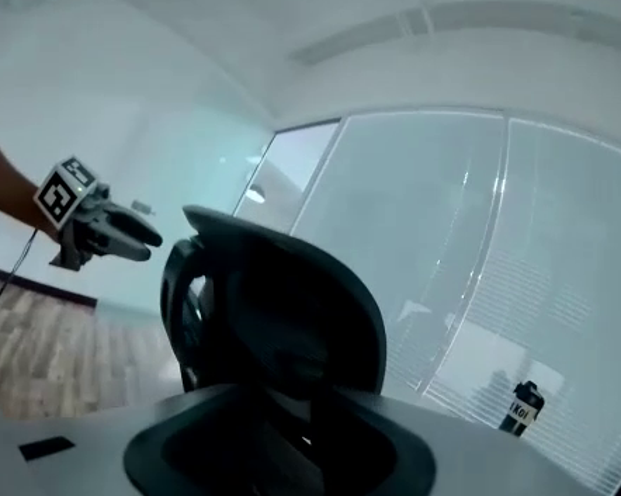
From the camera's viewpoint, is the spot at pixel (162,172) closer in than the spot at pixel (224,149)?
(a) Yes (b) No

a

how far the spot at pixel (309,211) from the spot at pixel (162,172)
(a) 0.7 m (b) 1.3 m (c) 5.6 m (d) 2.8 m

b

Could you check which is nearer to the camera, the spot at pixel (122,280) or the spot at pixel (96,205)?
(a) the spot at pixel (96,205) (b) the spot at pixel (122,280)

a

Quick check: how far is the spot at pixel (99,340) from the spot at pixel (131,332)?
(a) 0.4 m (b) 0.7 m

a

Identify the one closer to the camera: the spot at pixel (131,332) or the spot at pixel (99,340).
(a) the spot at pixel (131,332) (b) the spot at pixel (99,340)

b

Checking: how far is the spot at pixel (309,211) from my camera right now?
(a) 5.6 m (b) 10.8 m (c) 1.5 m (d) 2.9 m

c

